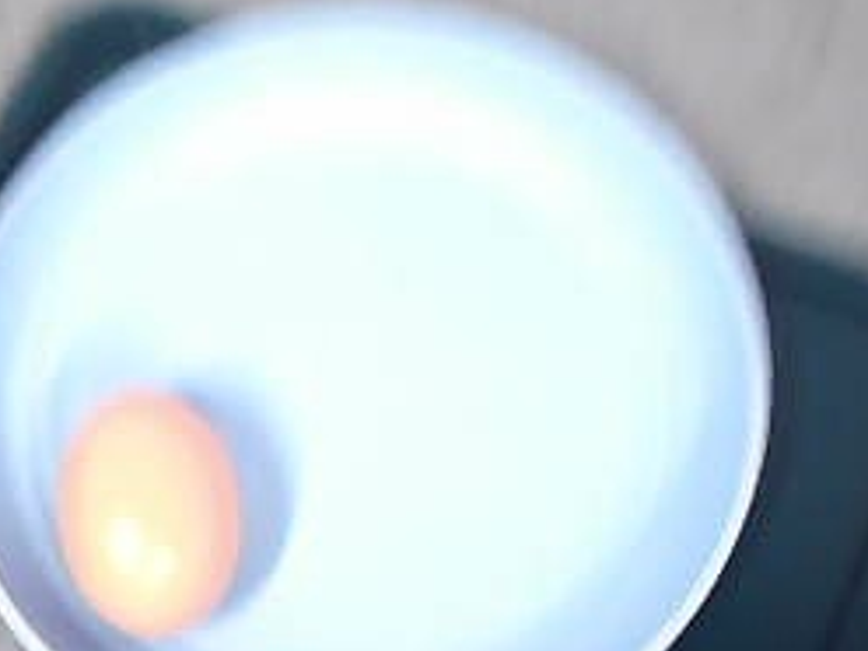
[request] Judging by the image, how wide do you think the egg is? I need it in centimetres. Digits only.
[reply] 4.2
